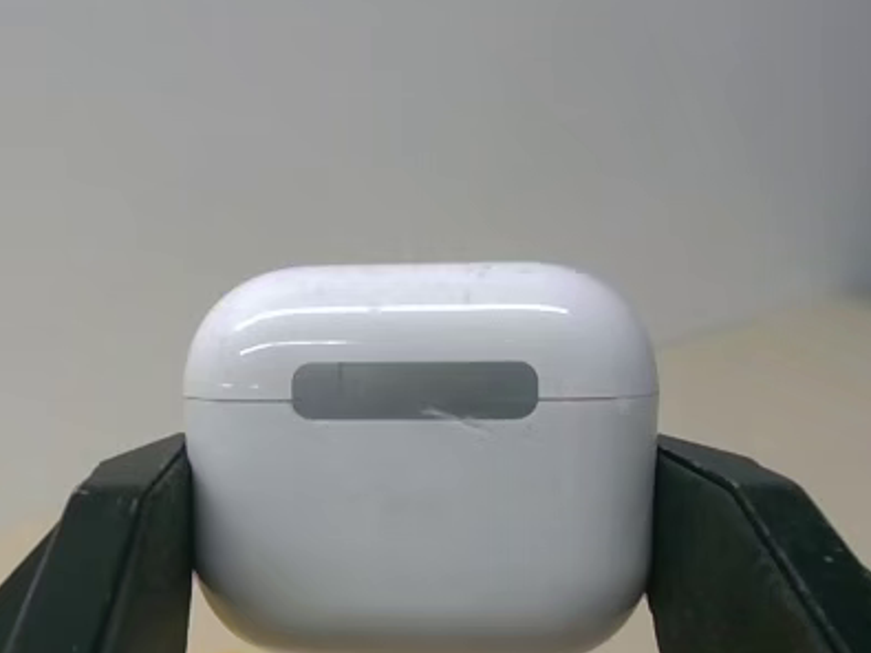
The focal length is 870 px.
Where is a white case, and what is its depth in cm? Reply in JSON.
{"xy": [424, 437], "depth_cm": 8.7}
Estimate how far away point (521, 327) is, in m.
0.085
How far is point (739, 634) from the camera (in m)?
0.073
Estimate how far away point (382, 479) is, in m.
0.088
